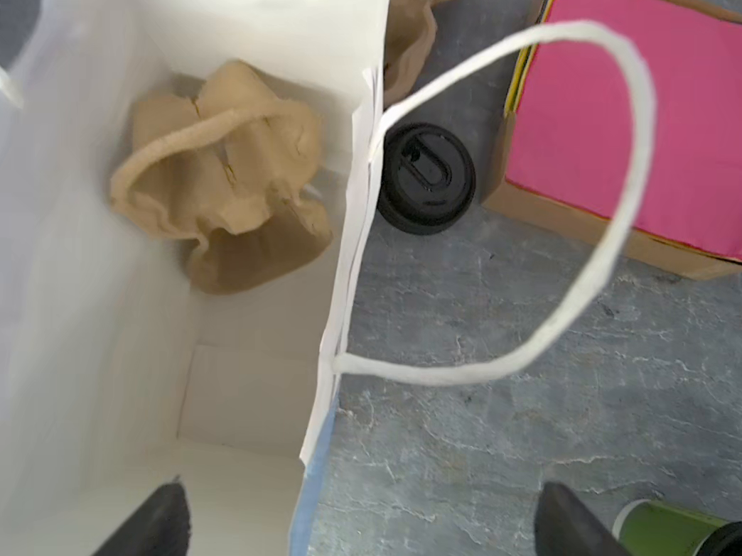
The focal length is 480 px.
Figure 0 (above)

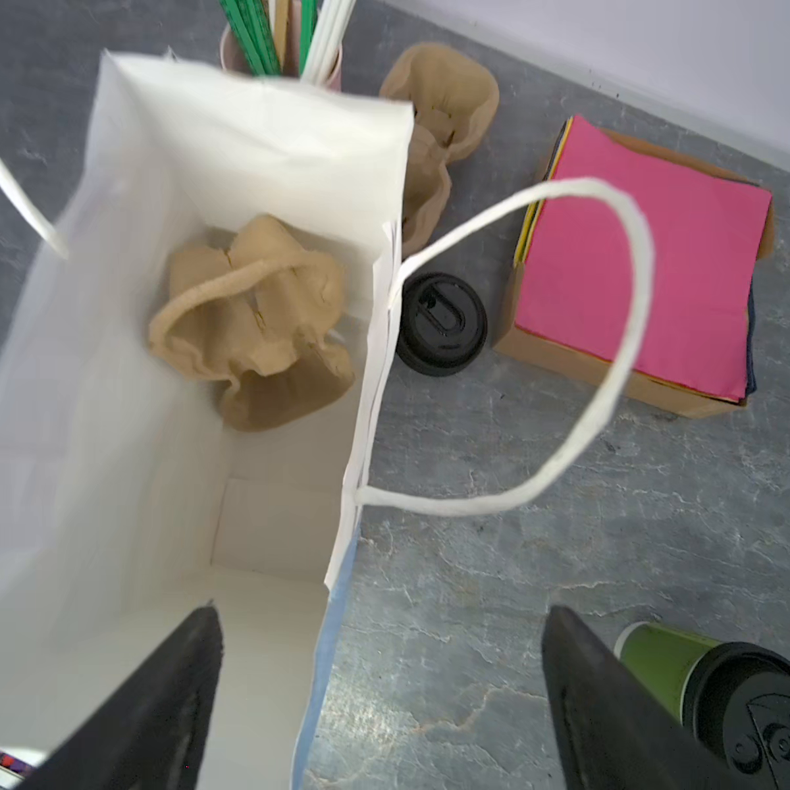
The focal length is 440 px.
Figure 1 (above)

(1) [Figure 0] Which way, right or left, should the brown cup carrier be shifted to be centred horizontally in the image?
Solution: right
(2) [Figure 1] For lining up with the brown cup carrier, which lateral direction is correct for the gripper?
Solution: left
